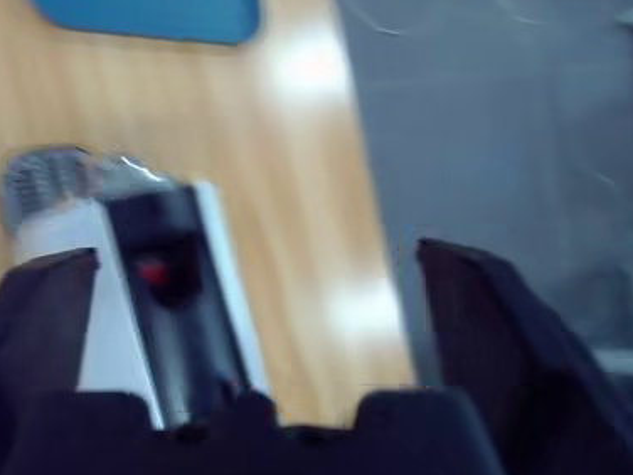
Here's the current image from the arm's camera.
[request] i need the depth for the machine located at (155, 285)
A: 48.1 cm
B: 23.9 cm
[reply] B
[request] Range to the spot at (307, 197)?
A: 13.4 cm
B: 27.6 cm
C: 57.1 cm
[reply] C
[request] distance from camera to the spot at (593, 263)?
A: 176.5 cm
B: 254.2 cm
C: 122.5 cm
[reply] B
